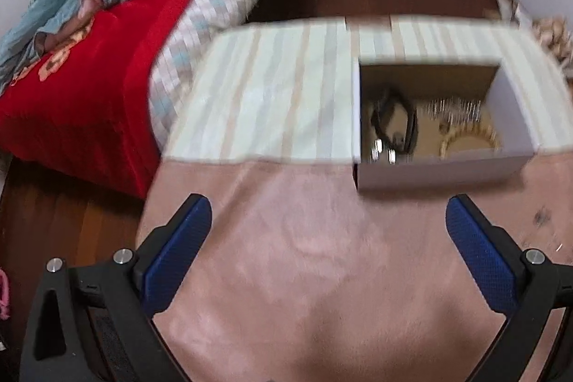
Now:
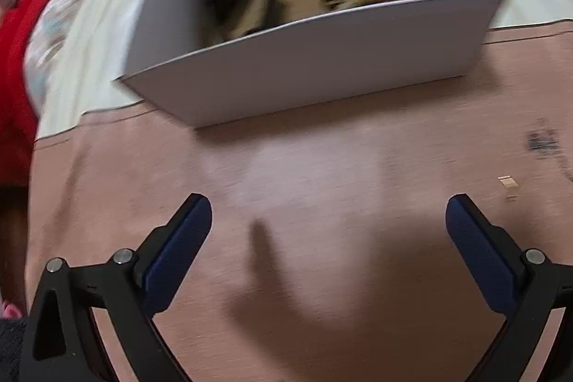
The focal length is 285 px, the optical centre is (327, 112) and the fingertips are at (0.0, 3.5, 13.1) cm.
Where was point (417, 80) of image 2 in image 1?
[485, 180]
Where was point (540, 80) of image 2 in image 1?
[546, 186]
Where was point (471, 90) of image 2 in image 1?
[509, 188]
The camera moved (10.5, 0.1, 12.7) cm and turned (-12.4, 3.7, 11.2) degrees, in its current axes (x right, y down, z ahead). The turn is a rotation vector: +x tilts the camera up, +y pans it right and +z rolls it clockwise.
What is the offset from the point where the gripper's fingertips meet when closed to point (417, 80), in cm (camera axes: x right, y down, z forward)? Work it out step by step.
In image 1: (485, 180)
Lens distortion: too large to triangulate
Depth ≈ 15.2 cm
Right of the camera ≈ 5.0 cm
Down from the camera ≈ -1.8 cm
Offset = (right, down, depth) - fingertips = (5.0, -1.8, 15.2) - (0.0, 3.5, 13.1) = (5.0, -5.3, 2.1) cm
Would closing now pinch that exact spot? no
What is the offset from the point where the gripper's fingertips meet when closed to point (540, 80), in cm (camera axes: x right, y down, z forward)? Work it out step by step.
In image 1: (546, 186)
Lens distortion: too large to triangulate
Depth ≈ 14.7 cm
Right of the camera ≈ 13.9 cm
Down from the camera ≈ -2.0 cm
Offset = (right, down, depth) - fingertips = (13.9, -2.0, 14.7) - (0.0, 3.5, 13.1) = (13.9, -5.5, 1.6) cm
Would closing now pinch that exact spot? no
